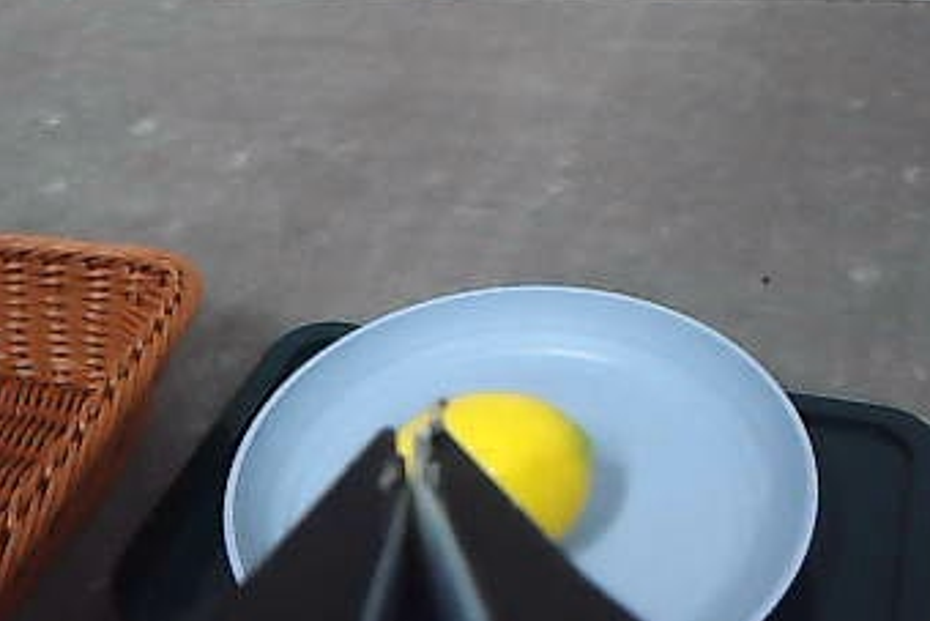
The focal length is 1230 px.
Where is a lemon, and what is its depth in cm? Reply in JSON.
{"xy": [532, 447], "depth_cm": 39.2}
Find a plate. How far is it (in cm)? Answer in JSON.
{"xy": [696, 529], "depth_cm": 41.3}
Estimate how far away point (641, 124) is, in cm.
65.6
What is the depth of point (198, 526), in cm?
45.1
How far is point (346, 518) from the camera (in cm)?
10.6
